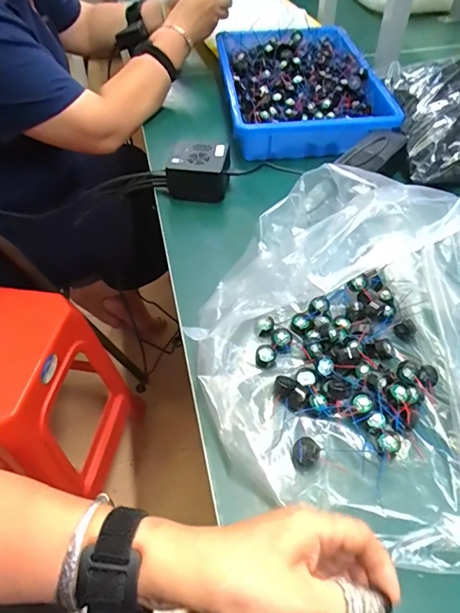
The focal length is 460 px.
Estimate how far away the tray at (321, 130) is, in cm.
79.3
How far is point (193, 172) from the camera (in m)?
0.630
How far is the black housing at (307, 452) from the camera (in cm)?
39.4
